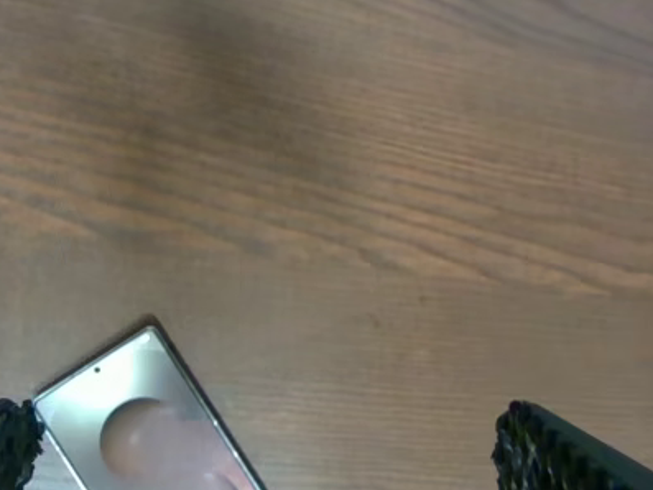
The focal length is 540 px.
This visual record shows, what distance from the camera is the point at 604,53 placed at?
0.472 metres

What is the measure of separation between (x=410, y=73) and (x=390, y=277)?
0.152m

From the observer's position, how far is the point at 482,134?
413mm

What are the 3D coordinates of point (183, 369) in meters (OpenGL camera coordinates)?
(-0.083, -0.071, -0.300)

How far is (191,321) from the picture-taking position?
31.4 centimetres

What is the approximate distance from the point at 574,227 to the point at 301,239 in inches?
8.68

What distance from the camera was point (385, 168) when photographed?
0.378m

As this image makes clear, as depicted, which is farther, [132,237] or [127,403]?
[132,237]

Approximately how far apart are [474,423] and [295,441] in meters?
0.126

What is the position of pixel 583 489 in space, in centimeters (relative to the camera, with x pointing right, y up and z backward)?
(3.5, -3.3, -7.7)

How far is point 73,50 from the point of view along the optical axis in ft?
1.029

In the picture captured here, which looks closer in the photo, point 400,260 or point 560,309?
point 400,260

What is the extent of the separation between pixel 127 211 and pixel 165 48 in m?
0.111

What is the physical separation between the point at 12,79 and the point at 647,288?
47.8 cm

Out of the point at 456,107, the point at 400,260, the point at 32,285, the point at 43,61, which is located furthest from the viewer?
the point at 456,107

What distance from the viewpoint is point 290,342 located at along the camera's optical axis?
0.333 metres

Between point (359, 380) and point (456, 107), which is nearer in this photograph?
point (359, 380)

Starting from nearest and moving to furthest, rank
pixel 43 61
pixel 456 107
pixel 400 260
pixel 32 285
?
pixel 32 285
pixel 43 61
pixel 400 260
pixel 456 107

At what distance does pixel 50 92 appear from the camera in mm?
305

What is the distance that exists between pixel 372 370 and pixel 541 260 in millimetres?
159

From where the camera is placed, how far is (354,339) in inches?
13.74

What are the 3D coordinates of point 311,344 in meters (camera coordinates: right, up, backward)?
(-0.010, -0.063, -0.338)

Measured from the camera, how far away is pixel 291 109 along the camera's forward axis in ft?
1.181
